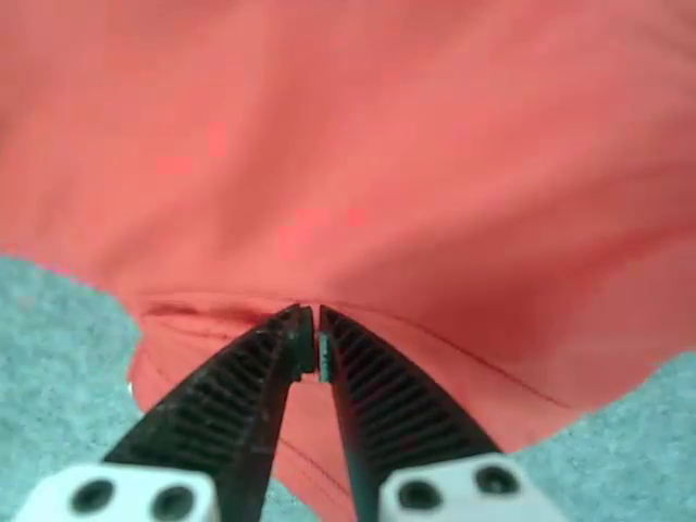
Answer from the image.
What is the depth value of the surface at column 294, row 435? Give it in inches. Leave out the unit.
7.0
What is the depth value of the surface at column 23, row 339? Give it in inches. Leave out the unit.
6.4
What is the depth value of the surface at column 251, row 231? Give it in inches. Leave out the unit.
5.6
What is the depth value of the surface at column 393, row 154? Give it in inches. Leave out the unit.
5.2
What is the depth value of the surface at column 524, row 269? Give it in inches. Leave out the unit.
5.6
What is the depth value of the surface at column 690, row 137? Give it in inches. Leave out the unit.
5.0
